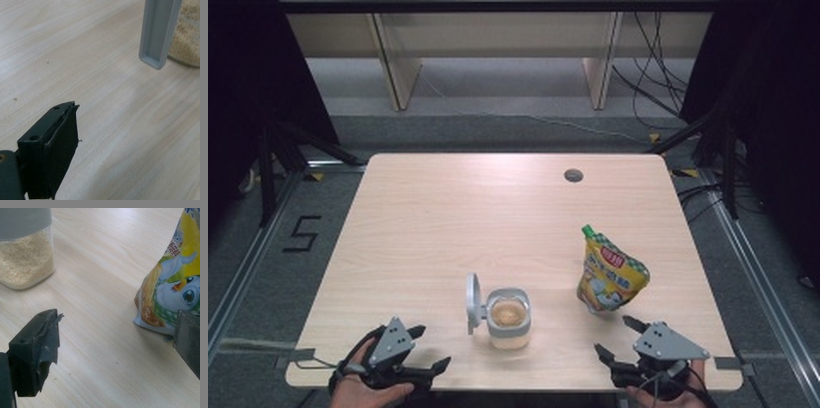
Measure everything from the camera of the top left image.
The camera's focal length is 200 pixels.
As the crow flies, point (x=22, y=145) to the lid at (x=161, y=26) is 10.6 cm.
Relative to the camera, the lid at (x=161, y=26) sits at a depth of 12.4 cm.
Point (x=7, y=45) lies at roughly 20.8 cm from the camera.
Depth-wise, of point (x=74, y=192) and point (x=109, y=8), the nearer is point (x=74, y=192).
